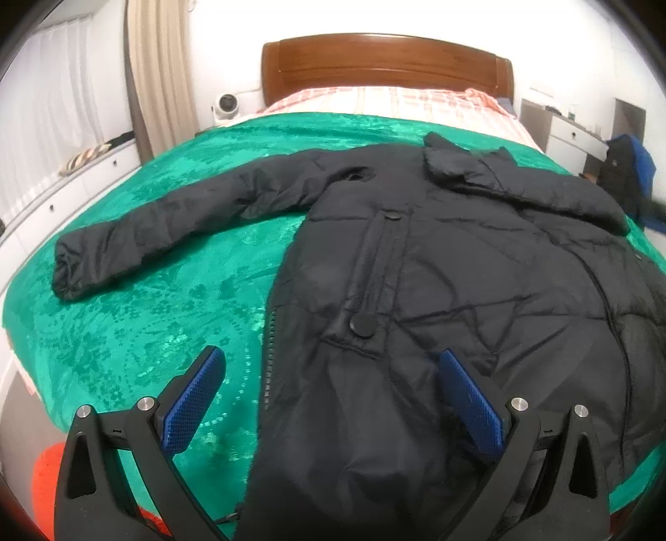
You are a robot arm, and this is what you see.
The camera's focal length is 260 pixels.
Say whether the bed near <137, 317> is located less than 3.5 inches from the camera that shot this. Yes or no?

No.

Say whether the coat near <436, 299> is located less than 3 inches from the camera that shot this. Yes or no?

No.

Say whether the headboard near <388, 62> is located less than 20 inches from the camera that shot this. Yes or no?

No.

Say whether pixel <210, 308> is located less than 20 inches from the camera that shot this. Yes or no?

Yes.

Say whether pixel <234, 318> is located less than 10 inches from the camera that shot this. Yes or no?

Yes.

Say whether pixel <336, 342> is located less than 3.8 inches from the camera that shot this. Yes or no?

No.

